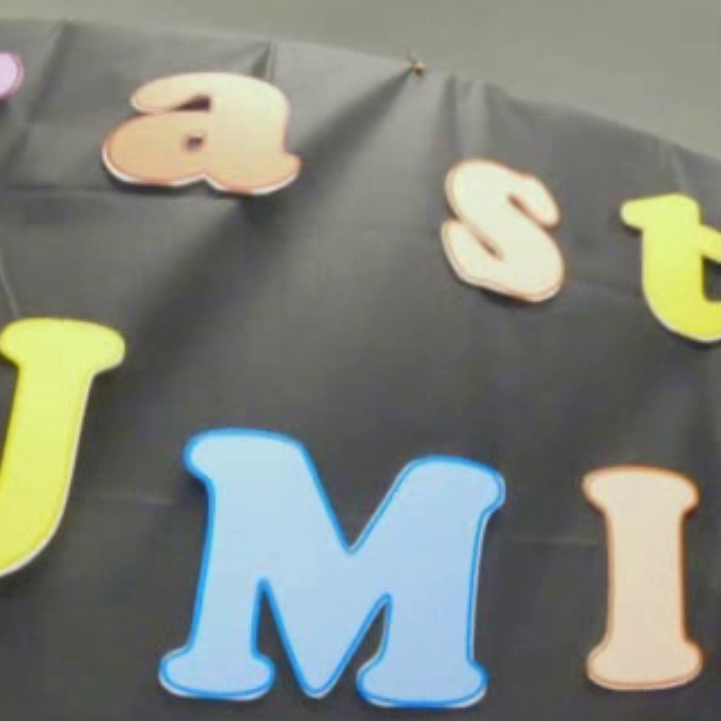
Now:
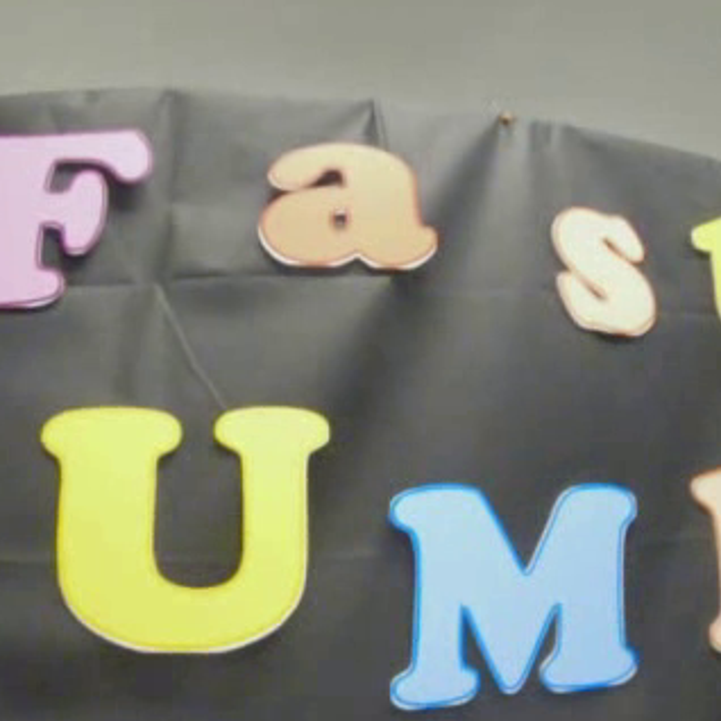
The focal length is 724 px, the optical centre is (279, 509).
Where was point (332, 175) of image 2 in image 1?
[199, 101]
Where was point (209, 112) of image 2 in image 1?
[96, 42]
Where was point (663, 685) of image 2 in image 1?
[520, 716]
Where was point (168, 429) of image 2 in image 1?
out of view
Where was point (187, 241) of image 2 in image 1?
[32, 156]
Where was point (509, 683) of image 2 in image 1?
[313, 684]
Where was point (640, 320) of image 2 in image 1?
[541, 285]
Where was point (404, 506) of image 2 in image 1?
[204, 450]
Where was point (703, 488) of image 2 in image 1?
[599, 487]
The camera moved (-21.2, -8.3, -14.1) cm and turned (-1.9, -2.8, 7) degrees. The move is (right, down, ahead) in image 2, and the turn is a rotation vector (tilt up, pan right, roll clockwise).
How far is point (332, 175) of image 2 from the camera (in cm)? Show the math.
In image 1: (199, 101)
Lens distortion: too large to triangulate
Depth by eye ≈ 100.5 cm
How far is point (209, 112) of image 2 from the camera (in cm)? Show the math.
In image 1: (96, 42)
Lens distortion: too large to triangulate
Depth by eye ≈ 100.6 cm
